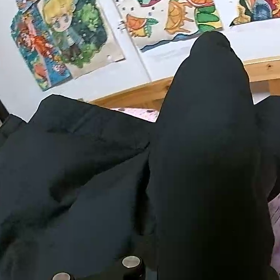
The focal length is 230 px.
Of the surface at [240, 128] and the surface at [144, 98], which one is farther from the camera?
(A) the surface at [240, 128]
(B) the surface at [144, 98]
(B) the surface at [144, 98]
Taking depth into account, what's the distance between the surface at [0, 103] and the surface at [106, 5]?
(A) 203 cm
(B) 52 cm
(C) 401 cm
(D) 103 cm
(D) 103 cm
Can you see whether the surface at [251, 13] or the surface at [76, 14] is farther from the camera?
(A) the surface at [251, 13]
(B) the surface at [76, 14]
(B) the surface at [76, 14]
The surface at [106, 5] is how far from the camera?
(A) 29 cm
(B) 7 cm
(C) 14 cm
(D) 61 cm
(D) 61 cm
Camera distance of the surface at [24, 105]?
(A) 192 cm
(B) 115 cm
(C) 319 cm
(B) 115 cm
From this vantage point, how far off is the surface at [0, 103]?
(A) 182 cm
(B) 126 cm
(B) 126 cm
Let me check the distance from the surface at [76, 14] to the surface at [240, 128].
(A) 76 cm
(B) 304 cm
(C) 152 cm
(A) 76 cm
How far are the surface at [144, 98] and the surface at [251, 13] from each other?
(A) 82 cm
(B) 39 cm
(B) 39 cm
